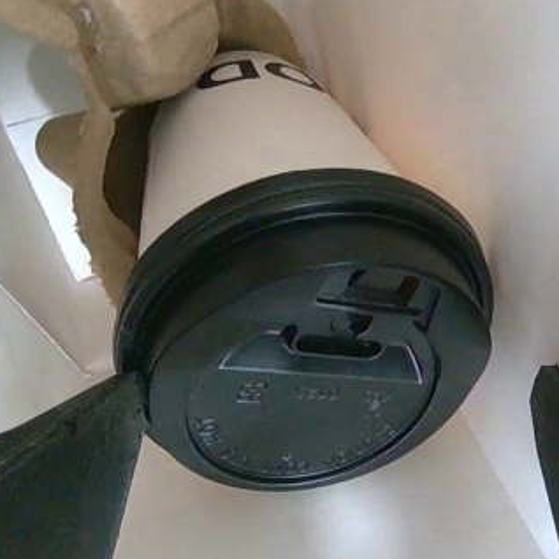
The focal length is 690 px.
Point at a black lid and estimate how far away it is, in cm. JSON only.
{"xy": [303, 324], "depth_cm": 13.5}
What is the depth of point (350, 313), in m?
0.135
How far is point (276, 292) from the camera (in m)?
0.128
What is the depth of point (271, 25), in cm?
22.9
